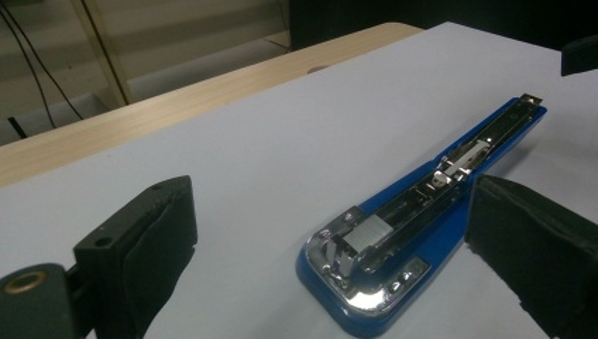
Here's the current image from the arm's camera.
1. Hey, which is nearer the camera, the stapler at pixel 360,276 or the point at 50,149?
stapler at pixel 360,276
2. Check whether the distance from the camera to the point at 443,321 is below 30 centimetres.
Yes
3. Work out whether the point at 327,105 or the point at 531,230 is the more distant one.
point at 327,105
4. How far into the scene is the point at 387,102, counting from the camera, in cm?
29.9
5. What's the distance from my viewpoint to the point at 526,151, in cm?
24.4
6. Tell me the distance from the camera to the point at 505,263. Use cm.
7.9
7. How far are the point at 50,149 and the stapler at pixel 360,276 from each other, in cm?
29.6
